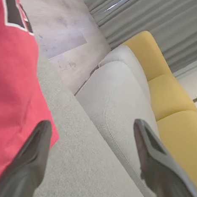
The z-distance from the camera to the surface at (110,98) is 2.6 ft.
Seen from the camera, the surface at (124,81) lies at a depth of 3.8 ft.
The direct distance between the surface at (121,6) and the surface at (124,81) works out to 8.6 ft.
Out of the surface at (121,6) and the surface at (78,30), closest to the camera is the surface at (78,30).
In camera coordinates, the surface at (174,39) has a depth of 11.3 ft.
